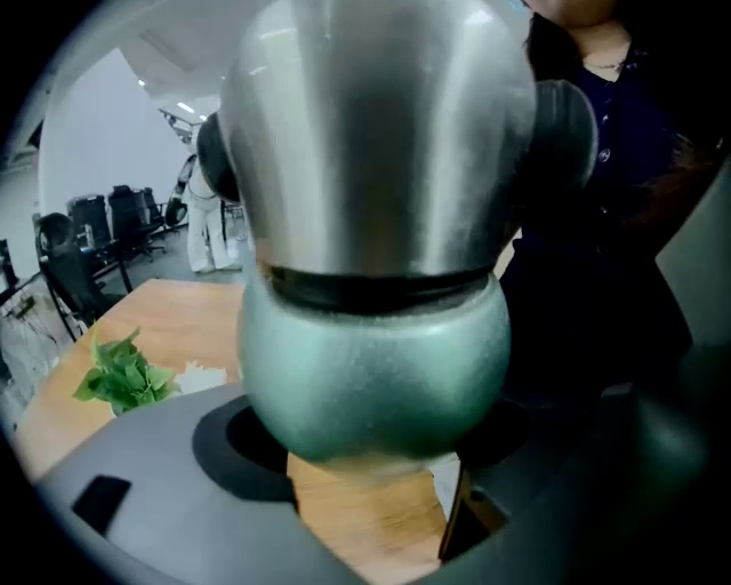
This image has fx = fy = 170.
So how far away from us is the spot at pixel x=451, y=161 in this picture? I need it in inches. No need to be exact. Its depth is about 1 in.
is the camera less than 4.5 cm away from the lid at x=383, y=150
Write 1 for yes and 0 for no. 1
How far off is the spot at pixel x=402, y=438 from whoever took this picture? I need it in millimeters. 36 mm or so.
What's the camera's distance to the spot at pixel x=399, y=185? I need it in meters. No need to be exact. Approximately 0.03 m.
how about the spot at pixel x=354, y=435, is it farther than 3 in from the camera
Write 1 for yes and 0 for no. 0
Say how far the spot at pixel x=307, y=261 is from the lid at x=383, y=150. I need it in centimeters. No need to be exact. 3 cm or so.
